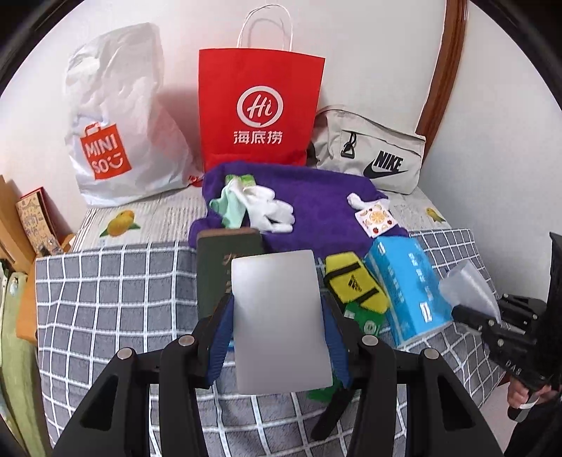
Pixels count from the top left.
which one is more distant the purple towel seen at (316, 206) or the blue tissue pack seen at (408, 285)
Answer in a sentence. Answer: From the camera's viewpoint, the farther of the purple towel seen at (316, 206) and the blue tissue pack seen at (408, 285) is the purple towel.
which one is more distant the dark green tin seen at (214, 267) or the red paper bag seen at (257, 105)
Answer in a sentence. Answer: From the camera's viewpoint, the farther of the dark green tin seen at (214, 267) and the red paper bag seen at (257, 105) is the red paper bag.
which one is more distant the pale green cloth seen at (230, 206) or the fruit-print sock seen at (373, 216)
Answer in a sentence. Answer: From the camera's viewpoint, the farther of the pale green cloth seen at (230, 206) and the fruit-print sock seen at (373, 216) is the fruit-print sock.
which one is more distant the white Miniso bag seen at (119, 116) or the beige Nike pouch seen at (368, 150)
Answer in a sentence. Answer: From the camera's viewpoint, the farther of the white Miniso bag seen at (119, 116) and the beige Nike pouch seen at (368, 150) is the beige Nike pouch.
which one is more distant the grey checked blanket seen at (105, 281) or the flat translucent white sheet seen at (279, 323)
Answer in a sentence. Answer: From the camera's viewpoint, the farther of the grey checked blanket seen at (105, 281) and the flat translucent white sheet seen at (279, 323) is the grey checked blanket.
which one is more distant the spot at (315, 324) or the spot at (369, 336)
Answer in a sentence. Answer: From the camera's viewpoint, the farther of the spot at (315, 324) and the spot at (369, 336) is the spot at (315, 324).
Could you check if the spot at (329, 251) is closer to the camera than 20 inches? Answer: yes
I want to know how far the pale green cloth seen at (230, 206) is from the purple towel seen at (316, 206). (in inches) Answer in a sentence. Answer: The vector from the pale green cloth seen at (230, 206) to the purple towel seen at (316, 206) has a length of 6.6 inches.
